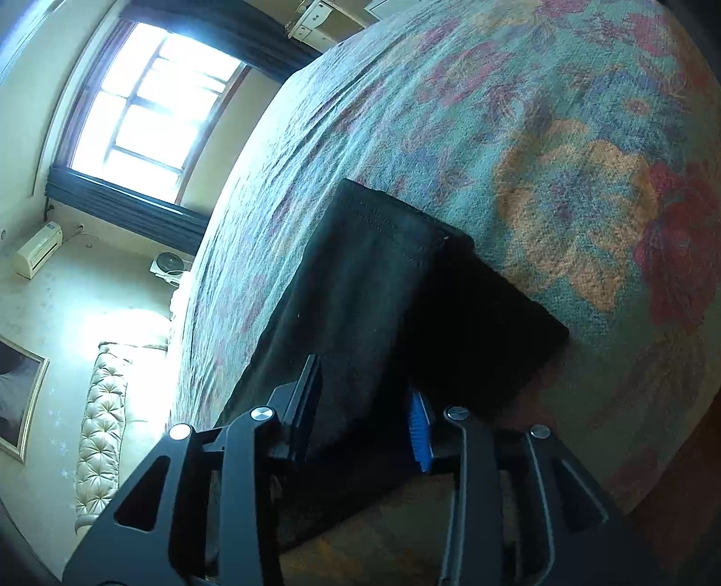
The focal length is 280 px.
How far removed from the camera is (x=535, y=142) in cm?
9.8

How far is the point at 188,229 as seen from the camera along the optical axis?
2595 millimetres

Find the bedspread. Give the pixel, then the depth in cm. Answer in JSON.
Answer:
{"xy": [563, 135], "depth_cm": 8.6}

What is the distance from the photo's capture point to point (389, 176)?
0.582 ft

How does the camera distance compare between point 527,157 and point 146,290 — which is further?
point 146,290

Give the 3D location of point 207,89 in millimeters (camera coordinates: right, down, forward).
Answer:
(-1709, -2196, 2044)

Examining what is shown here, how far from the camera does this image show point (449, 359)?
0.359 feet

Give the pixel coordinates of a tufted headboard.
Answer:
(99, 428)

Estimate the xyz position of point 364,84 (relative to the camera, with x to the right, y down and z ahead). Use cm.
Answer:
(0.1, -25.2, 26.8)

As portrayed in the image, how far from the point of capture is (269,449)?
0.207ft

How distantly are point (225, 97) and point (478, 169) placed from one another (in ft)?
10.600

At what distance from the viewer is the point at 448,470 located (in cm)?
6.2

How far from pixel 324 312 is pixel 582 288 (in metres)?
0.124

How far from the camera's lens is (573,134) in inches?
3.22

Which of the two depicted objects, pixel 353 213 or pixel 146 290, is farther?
pixel 146 290

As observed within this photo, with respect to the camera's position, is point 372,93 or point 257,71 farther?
point 257,71

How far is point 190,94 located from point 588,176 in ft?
11.371

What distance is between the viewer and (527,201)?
0.324ft
